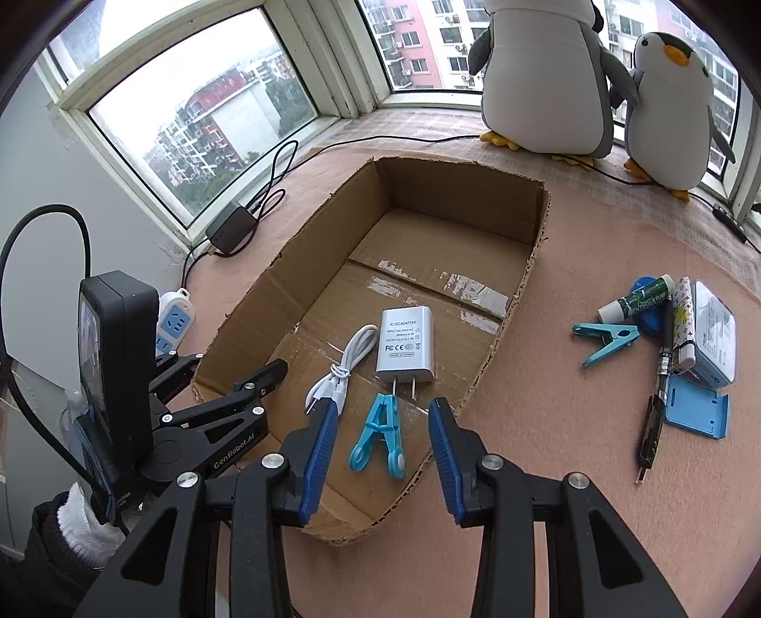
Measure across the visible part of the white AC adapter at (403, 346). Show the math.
True size ≈ 5.1 cm
Opposite edges: (402, 307), (405, 381)
Size in pixels = √((405 − 402)² + (381 − 307)²) = 74 px
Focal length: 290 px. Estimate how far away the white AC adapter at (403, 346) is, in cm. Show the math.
Distance from the camera = focal length × true size / size in pixels = 290 × 5.1 / 74 = 20.0 cm
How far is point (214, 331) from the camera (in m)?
0.298
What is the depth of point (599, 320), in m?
0.178
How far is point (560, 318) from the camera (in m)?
0.190
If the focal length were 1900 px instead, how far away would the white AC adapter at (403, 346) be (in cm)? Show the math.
Distance from the camera = focal length × true size / size in pixels = 1900 × 5.1 / 74 = 130.9 cm
